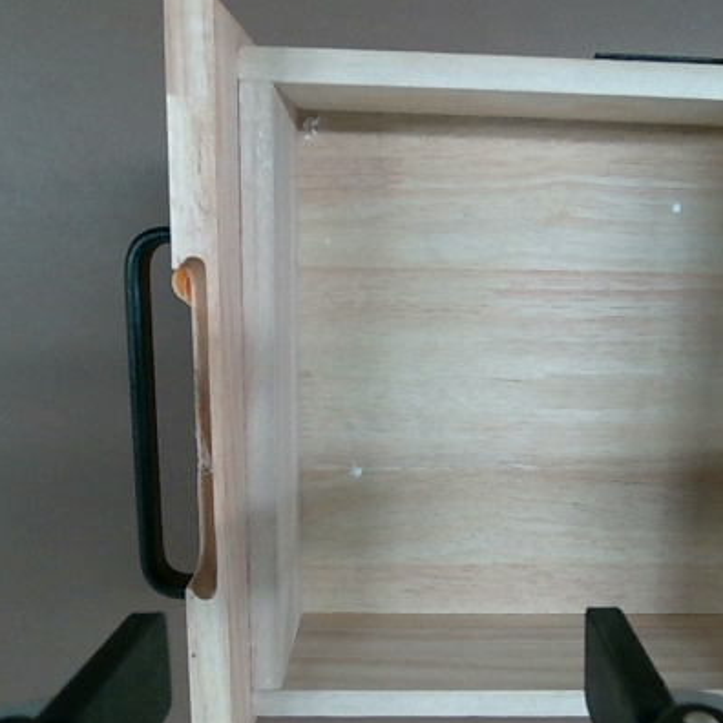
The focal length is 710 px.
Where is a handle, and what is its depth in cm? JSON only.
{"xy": [170, 583], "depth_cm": 32.2}
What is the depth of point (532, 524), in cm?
38.3
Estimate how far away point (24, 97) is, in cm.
53.2
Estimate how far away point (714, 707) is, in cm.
10.5
